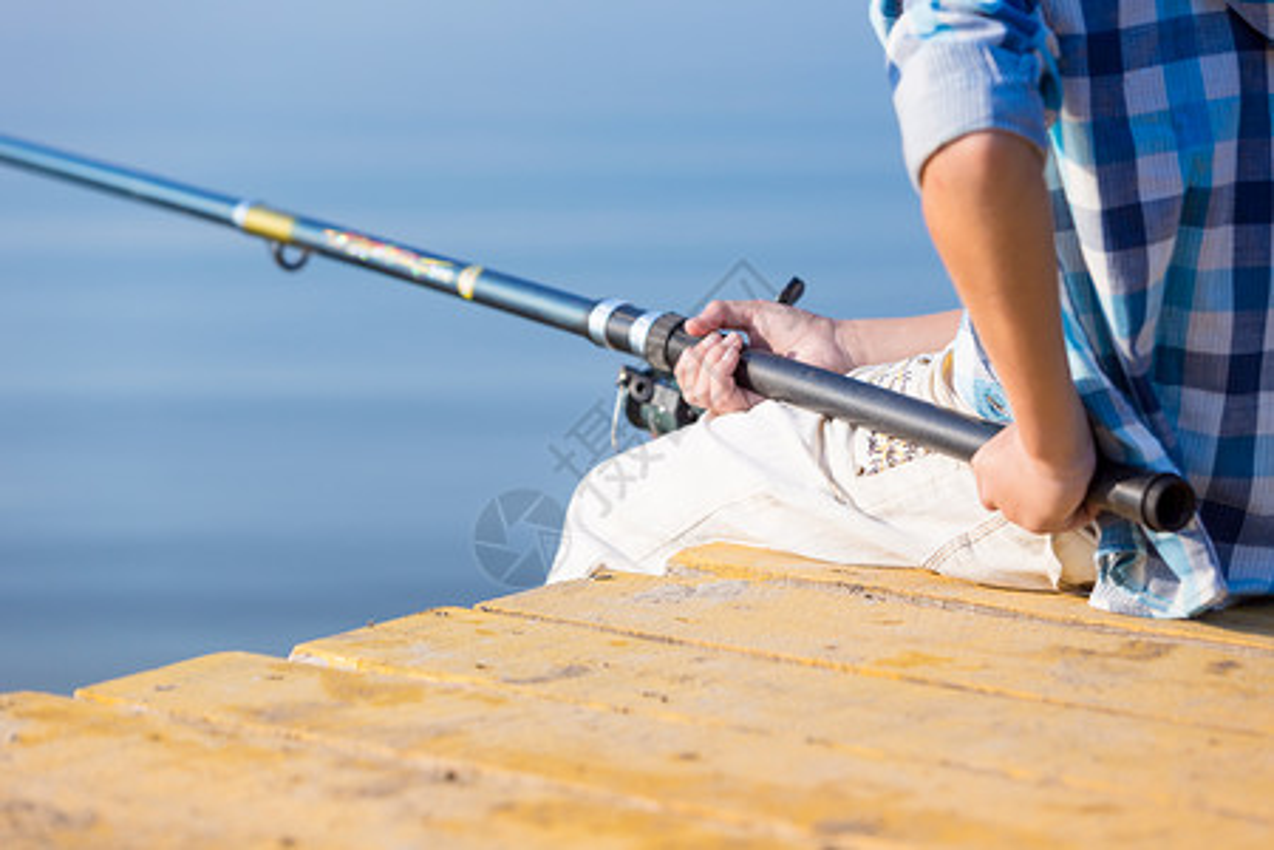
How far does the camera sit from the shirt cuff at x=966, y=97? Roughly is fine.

5 feet

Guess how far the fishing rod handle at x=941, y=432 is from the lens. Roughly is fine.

6 feet

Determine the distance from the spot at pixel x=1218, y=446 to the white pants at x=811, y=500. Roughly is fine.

1 foot

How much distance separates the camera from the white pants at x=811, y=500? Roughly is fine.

7 feet

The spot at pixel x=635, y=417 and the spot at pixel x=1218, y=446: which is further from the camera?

the spot at pixel x=635, y=417

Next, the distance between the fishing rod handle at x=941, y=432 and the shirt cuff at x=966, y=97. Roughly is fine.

1 foot

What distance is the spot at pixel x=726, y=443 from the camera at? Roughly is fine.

7 feet

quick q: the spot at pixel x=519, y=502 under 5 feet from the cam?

no

